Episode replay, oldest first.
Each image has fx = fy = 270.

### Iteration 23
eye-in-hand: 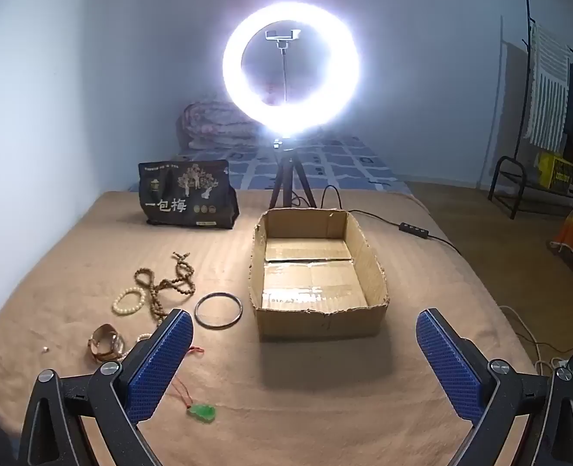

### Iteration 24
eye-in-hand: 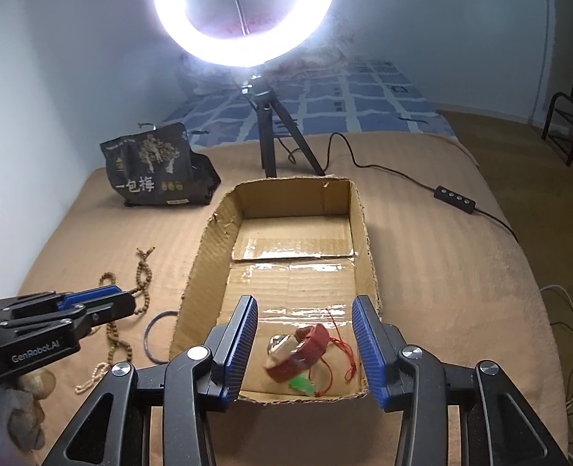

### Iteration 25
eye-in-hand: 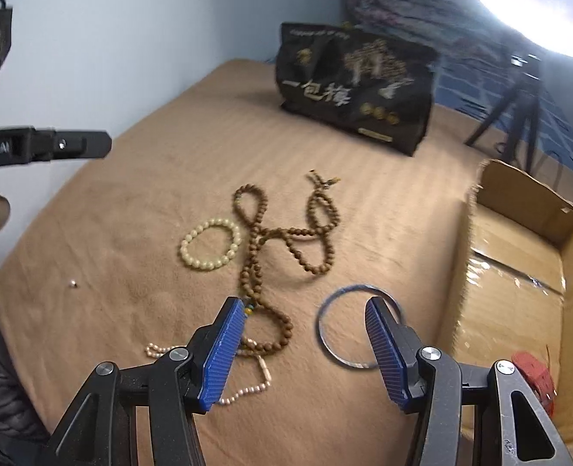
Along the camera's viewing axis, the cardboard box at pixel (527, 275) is 0.190 m out.
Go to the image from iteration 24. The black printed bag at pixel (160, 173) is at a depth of 0.426 m.
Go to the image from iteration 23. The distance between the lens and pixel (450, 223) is 1.298 m.
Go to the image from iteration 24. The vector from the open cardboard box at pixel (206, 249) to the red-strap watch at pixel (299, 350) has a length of 0.160 m.
